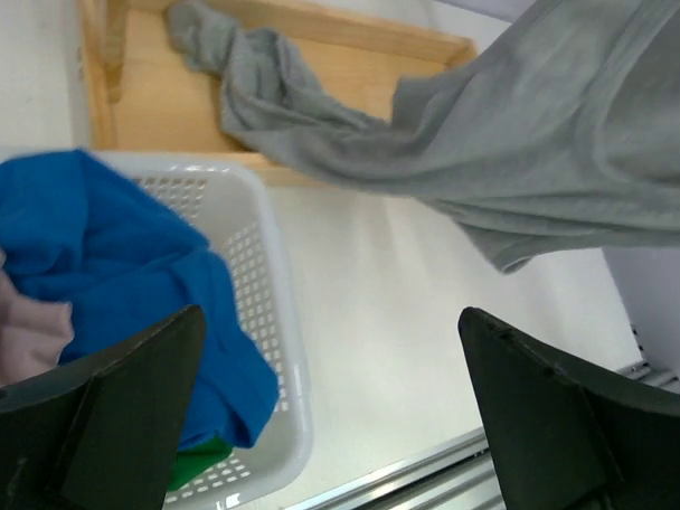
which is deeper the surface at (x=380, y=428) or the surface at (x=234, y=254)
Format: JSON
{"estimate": "surface at (x=380, y=428)"}
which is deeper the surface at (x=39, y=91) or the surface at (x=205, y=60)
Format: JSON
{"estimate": "surface at (x=205, y=60)"}
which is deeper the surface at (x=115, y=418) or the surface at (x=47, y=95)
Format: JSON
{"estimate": "surface at (x=47, y=95)"}
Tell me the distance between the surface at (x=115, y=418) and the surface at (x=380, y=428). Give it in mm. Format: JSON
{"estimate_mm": 435}
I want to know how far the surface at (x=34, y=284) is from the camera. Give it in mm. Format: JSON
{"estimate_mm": 276}
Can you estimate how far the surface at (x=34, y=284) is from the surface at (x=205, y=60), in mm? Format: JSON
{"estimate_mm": 324}
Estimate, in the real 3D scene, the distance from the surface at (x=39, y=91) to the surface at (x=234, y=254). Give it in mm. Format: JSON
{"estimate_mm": 253}
